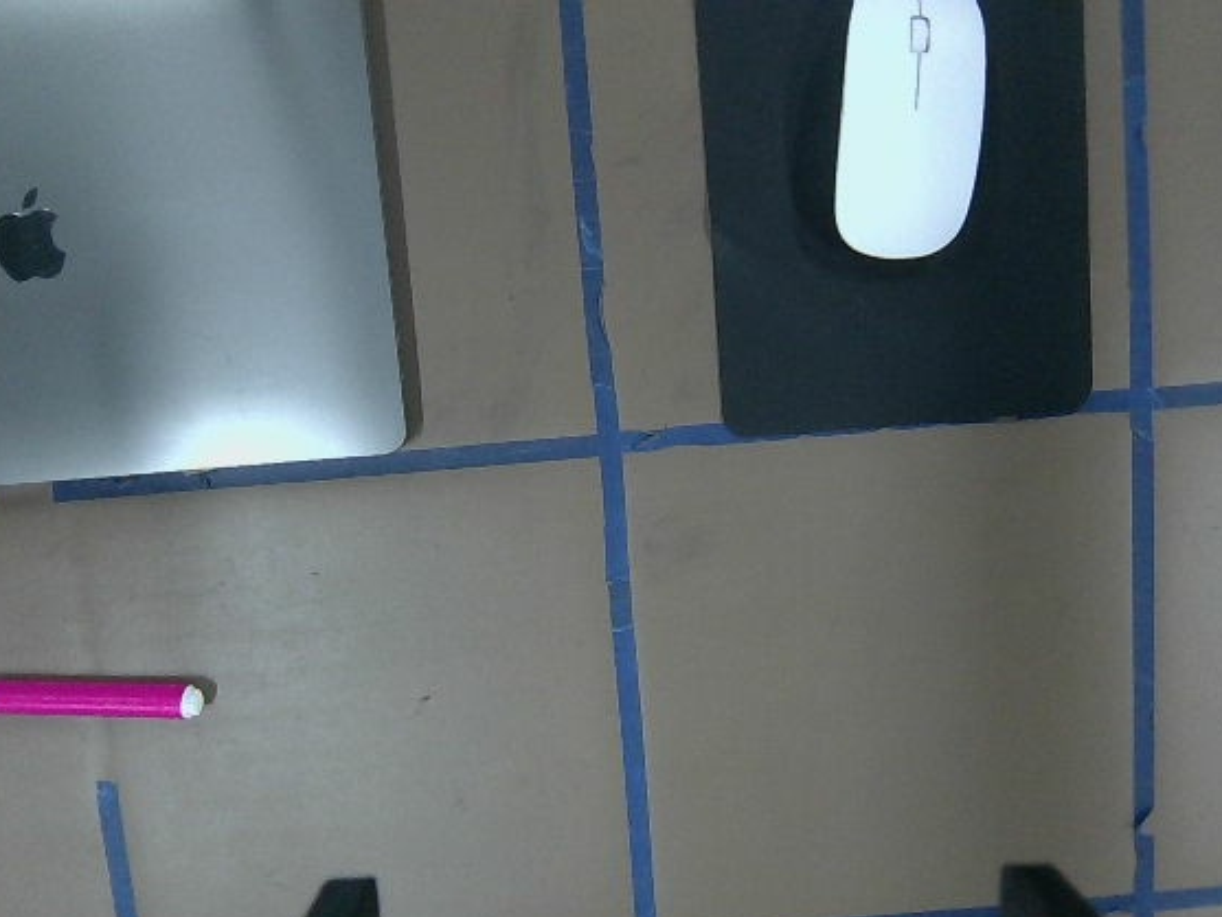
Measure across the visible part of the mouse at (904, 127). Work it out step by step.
True size ≈ 5.9 cm
Edge pixels: (839, 122), (981, 133)
Size in the image = √((981 - 839)² + (133 - 122)²) = 142 px
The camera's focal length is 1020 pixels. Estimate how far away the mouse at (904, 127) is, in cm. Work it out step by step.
Depth = focal length · true size / size in the image = 1020 · 5.9 / 142 = 42.4 cm
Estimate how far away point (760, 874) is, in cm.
48.6
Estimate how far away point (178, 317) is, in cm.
43.8
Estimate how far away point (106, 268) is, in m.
0.435
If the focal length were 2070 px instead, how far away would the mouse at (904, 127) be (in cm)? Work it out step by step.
Depth = focal length · true size / size in the image = 2070 · 5.9 / 142 = 86.0 cm
